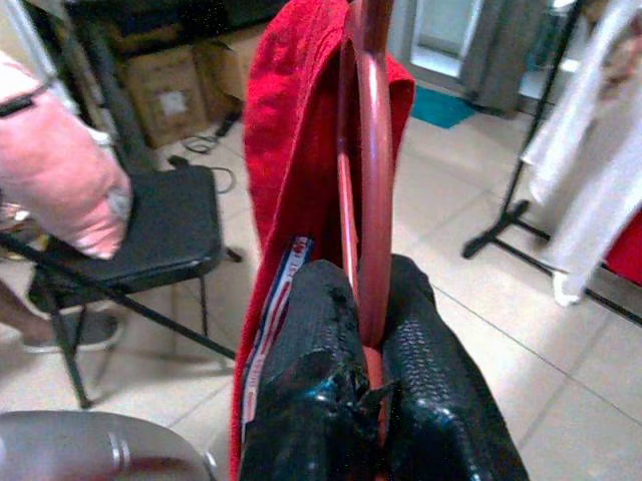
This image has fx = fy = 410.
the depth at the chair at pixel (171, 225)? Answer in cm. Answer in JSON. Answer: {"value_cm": 89.6}
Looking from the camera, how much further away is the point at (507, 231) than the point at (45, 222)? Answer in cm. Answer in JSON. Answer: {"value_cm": 54.7}
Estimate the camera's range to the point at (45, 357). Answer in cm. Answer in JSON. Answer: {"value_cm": 108.5}
